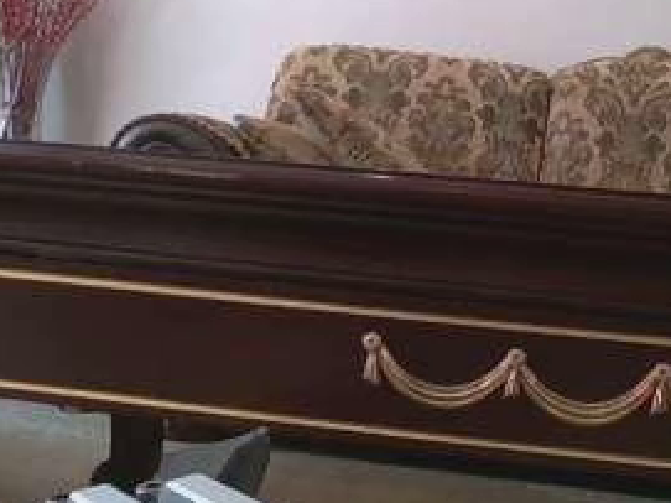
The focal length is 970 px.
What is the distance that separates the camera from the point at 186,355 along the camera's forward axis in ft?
2.60

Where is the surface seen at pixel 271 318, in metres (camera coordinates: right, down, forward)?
(-0.048, 0.052, 0.774)

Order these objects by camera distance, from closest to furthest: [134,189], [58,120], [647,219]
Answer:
[647,219] → [134,189] → [58,120]

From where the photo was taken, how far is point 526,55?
2771mm

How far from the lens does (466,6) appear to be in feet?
9.23

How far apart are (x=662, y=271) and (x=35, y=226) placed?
49.6 cm

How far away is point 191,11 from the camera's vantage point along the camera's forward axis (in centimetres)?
302.7

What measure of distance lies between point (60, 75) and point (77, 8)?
230 mm

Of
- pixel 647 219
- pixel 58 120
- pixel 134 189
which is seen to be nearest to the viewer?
pixel 647 219

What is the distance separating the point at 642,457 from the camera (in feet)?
2.31

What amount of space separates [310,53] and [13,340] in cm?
192.3

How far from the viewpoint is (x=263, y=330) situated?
77.7 centimetres

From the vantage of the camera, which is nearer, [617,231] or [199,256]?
[617,231]

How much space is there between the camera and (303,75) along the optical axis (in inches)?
103.48

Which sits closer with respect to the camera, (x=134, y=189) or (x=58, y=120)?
(x=134, y=189)

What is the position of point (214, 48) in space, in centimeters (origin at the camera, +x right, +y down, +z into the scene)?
(-36.2, -62.0, 300.9)

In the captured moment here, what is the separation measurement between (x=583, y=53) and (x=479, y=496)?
148.6 centimetres

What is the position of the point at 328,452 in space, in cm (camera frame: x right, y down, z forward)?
(-1.0, 40.5, 199.1)

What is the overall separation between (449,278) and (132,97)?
8.184 feet

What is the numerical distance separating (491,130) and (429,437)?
1.83 m

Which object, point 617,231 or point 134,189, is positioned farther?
point 134,189

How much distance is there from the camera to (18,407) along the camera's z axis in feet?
7.19

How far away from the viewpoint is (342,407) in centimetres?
76.4
